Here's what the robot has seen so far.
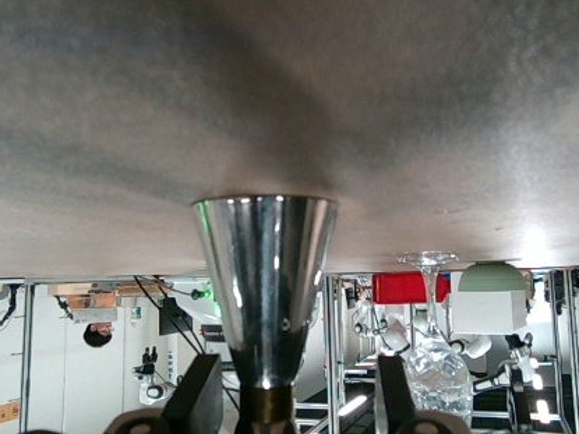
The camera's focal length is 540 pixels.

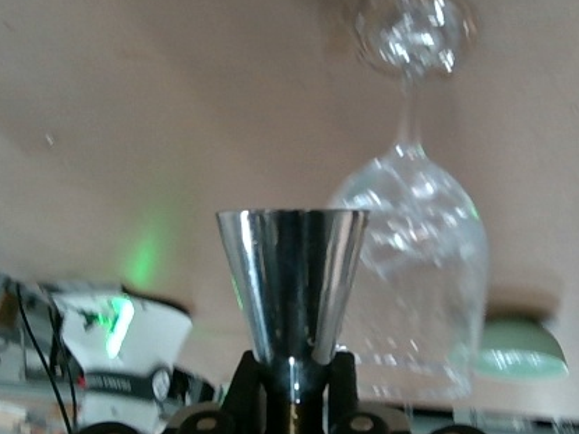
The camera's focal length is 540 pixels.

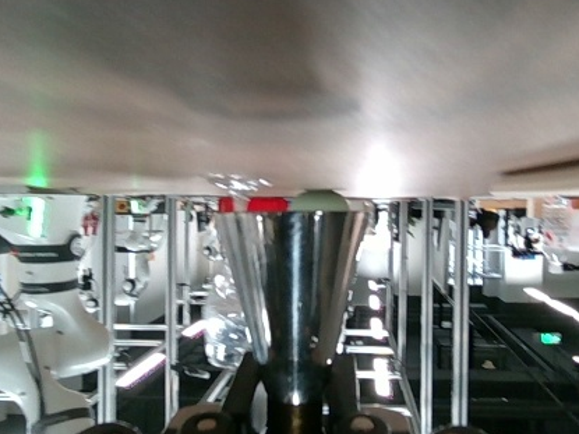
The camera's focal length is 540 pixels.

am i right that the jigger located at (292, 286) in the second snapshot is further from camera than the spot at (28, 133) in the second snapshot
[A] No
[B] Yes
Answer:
[A]
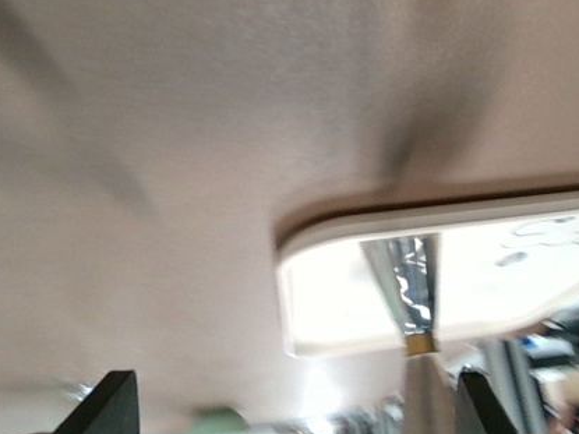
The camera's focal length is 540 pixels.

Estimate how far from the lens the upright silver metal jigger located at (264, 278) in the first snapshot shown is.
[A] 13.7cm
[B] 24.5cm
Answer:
[A]
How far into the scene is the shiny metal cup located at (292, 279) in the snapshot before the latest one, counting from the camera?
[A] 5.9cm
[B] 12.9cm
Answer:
[B]
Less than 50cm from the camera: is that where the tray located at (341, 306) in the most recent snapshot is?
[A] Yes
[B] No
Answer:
[A]
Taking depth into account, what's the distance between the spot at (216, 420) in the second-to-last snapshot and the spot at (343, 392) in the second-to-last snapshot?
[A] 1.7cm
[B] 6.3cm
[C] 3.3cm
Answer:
[C]
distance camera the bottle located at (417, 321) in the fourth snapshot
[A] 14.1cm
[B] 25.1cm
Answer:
[B]
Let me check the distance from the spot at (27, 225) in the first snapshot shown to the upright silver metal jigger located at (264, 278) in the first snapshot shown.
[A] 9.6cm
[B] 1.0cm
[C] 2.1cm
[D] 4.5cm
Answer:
[A]
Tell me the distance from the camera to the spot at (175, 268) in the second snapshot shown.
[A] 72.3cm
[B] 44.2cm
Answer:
[A]
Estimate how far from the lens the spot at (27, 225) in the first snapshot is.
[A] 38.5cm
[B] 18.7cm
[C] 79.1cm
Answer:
[B]
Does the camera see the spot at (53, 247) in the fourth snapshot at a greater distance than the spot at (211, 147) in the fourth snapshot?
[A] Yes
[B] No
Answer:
[A]
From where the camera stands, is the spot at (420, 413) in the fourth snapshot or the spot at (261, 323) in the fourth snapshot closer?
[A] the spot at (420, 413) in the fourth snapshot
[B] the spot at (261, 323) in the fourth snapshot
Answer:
[A]
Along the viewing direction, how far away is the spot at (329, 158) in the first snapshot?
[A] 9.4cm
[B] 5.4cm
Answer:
[A]
